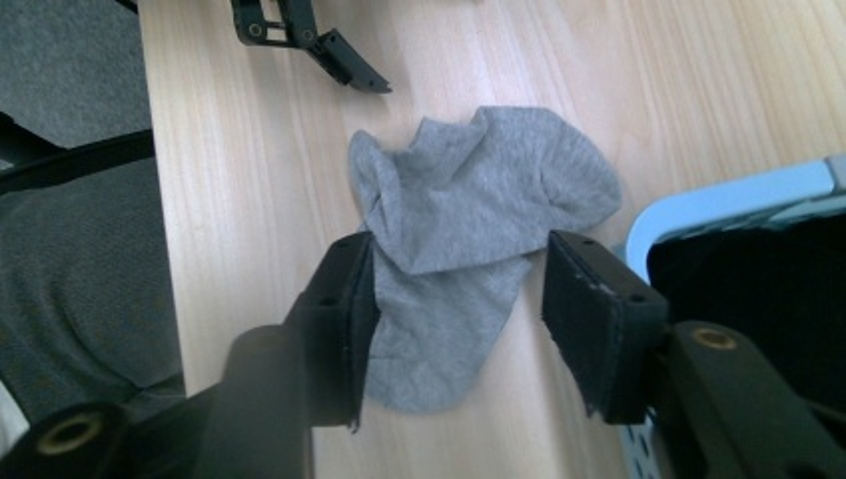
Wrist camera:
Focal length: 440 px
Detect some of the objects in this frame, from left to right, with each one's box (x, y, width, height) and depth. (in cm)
gray cloth: [0, 160, 184, 263]; 31.6 cm
gray cloth: [0, 0, 152, 148]; 108.1 cm
gray office chair: [0, 0, 182, 423]; 31.6 cm
gray cloth: [349, 108, 272, 305]; 20.7 cm
light blue plastic basket: [621, 154, 225, 325]; 13.1 cm

